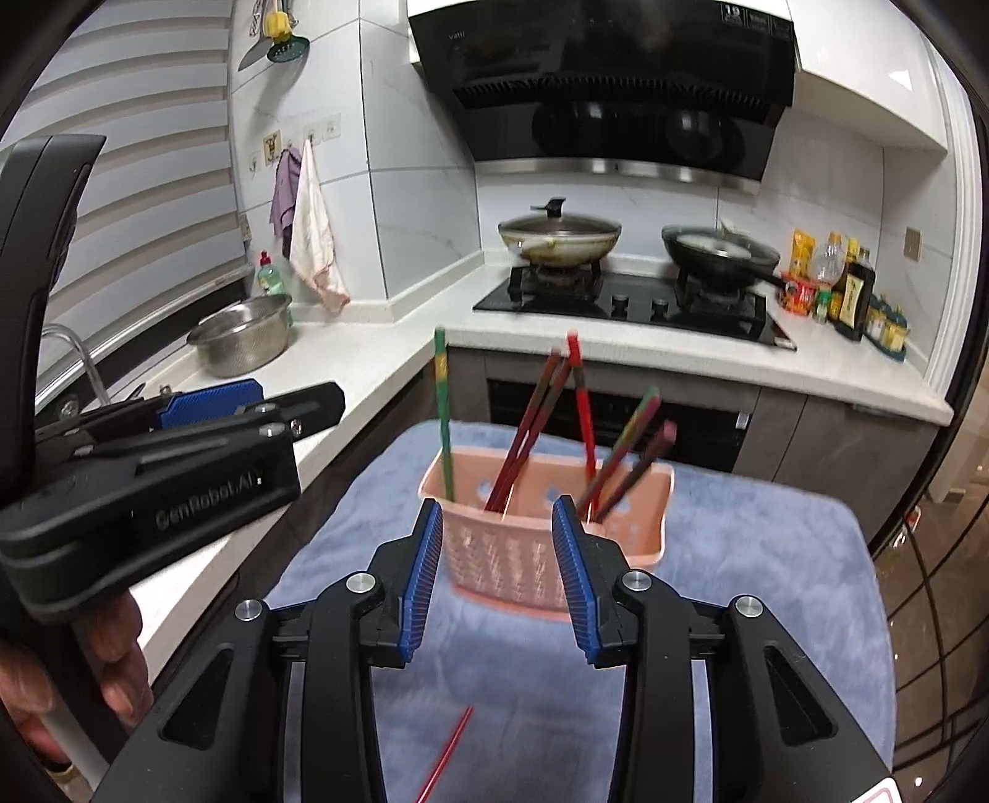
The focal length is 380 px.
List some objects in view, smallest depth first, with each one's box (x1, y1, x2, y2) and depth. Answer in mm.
- red chopstick: [592, 421, 677, 523]; 172 mm
- red chopstick: [567, 332, 596, 484]; 245 mm
- red chopstick: [576, 395, 661, 518]; 253 mm
- red chopstick: [494, 361, 571, 512]; 264 mm
- red chopstick: [485, 349, 562, 511]; 280 mm
- pink plastic basket: [418, 447, 674, 618]; 281 mm
- green chopstick: [434, 327, 455, 502]; 298 mm
- stainless steel pot: [187, 294, 292, 378]; 646 mm
- purple towel: [270, 148, 302, 238]; 666 mm
- black wok: [661, 226, 787, 293]; 694 mm
- white towel: [290, 138, 350, 313]; 727 mm
- stainless steel pot: [498, 198, 621, 267]; 803 mm
- dish soap bottle: [257, 251, 293, 326]; 830 mm
- black gas stove: [473, 263, 796, 351]; 916 mm

